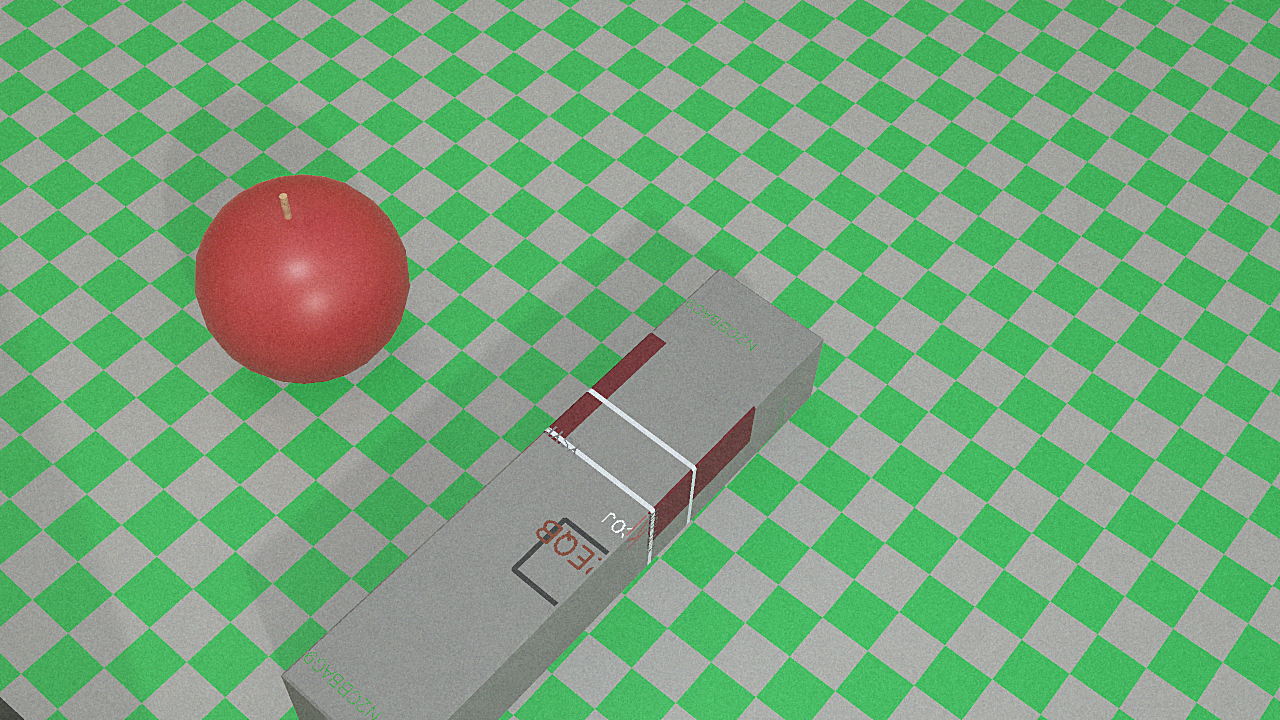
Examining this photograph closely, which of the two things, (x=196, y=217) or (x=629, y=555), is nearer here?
(x=629, y=555)

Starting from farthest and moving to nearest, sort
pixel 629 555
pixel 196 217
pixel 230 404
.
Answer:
pixel 196 217, pixel 230 404, pixel 629 555

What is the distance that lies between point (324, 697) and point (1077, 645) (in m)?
0.238

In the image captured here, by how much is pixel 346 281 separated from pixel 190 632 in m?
0.122

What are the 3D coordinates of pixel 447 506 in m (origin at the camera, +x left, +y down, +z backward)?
(0.065, 0.049, -0.504)

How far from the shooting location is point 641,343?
500 millimetres

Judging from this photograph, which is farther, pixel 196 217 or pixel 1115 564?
pixel 196 217

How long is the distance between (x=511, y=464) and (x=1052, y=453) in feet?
0.630

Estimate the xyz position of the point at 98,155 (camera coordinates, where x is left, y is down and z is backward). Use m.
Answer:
(0.213, -0.080, -0.588)

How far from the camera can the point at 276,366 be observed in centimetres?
49.6

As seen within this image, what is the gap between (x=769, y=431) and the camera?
20.34 inches

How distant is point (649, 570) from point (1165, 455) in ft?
0.615

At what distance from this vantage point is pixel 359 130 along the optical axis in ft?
1.968

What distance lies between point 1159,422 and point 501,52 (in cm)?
30.1

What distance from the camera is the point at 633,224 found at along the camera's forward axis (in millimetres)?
577

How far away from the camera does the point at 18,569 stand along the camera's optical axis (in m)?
0.486

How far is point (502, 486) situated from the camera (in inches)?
18.38

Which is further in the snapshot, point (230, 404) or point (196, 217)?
point (196, 217)

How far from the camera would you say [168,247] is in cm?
56.3

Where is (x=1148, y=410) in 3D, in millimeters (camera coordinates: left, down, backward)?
(-182, 18, -535)

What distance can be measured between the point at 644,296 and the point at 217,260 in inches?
6.14

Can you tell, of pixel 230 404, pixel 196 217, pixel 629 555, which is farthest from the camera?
pixel 196 217

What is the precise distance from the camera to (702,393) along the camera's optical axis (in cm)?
48.9
